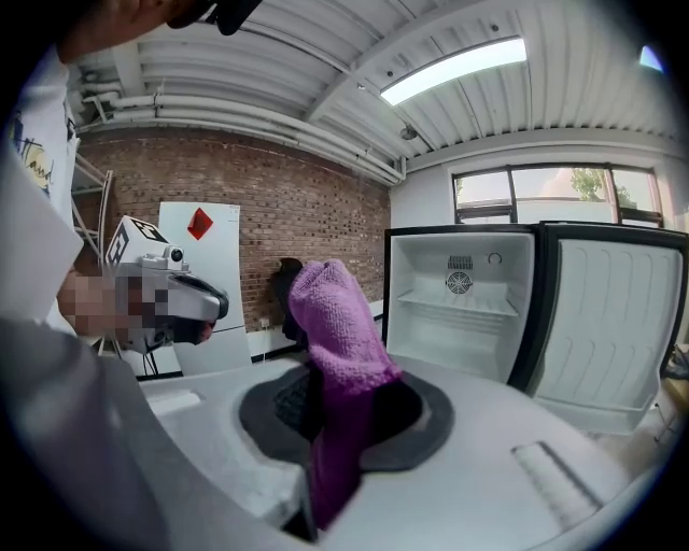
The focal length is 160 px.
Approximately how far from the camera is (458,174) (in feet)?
6.844

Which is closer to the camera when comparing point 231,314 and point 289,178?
point 231,314

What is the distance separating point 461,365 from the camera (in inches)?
16.23

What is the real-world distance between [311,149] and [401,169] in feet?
5.019

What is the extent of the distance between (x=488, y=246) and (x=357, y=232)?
2043mm

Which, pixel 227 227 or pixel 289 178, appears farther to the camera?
pixel 289 178

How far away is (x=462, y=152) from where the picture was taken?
1693 mm

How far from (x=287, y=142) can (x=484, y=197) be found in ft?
9.074

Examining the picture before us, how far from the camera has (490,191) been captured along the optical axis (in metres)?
1.795

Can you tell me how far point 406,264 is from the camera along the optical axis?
1.787ft

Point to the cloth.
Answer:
[334, 351]

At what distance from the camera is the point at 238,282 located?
94.8cm

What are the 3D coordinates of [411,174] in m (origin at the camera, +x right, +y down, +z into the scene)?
(1.111, -1.691, 2.454)

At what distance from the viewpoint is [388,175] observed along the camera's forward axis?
2282 mm

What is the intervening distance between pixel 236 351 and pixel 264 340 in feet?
2.145

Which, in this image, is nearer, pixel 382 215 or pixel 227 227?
pixel 227 227

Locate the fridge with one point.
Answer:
(462, 312)

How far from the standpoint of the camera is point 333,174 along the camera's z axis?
200.0 cm

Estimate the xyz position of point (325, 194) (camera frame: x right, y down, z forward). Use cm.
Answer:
(-27.8, -101.0, 196.0)
